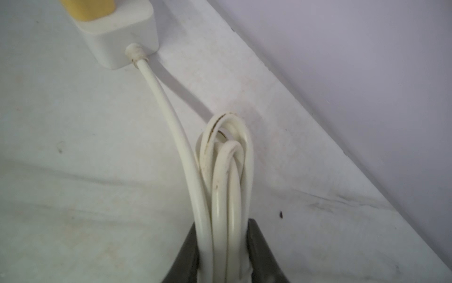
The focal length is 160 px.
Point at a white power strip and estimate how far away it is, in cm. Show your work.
Pixel: (109, 33)
Edges: (88, 46), (154, 19)
Size in pixels = √((154 − 88)² + (46 − 19)²) = 71 px
Real size ≈ 4.6 cm
Depth = focal length × real size / size in pixels = 160 × 4.6 / 71 = 10.4 cm
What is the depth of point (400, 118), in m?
0.15
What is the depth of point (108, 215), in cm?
9.5
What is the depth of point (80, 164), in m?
0.10
